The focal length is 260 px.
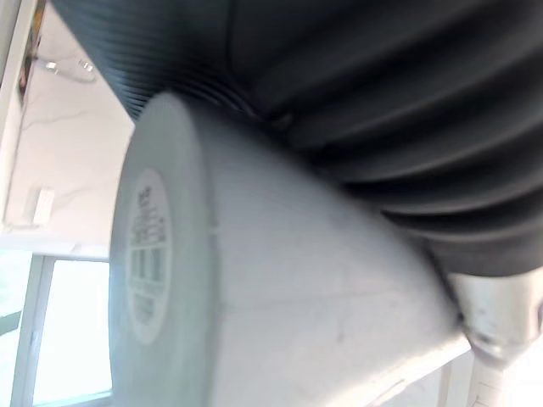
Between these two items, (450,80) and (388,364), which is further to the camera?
(388,364)

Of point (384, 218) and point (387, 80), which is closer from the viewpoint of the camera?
point (387, 80)

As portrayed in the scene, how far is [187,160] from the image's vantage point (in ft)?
0.199

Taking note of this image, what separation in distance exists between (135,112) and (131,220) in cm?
3.5

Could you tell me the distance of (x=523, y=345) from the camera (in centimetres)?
7.5

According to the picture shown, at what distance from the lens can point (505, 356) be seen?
0.077m

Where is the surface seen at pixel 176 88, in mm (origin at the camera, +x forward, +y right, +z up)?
(71, -27, 33)

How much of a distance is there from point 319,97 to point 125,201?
0.227 ft

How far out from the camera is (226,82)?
2.64 inches

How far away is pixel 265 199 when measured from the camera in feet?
0.201

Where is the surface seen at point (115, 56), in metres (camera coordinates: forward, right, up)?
(0.066, -0.041, 0.039)

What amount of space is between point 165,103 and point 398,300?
0.083 meters

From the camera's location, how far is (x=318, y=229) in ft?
0.214

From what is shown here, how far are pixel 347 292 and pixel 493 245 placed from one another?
40 millimetres

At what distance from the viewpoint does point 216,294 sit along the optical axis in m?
0.051

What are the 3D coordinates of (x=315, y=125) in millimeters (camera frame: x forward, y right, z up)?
(65, 10, 21)

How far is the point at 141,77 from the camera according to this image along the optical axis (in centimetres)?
7.0

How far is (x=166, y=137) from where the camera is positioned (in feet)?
0.223

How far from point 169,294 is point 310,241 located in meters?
0.036

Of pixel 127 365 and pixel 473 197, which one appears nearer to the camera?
pixel 473 197

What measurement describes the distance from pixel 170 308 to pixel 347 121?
61 mm
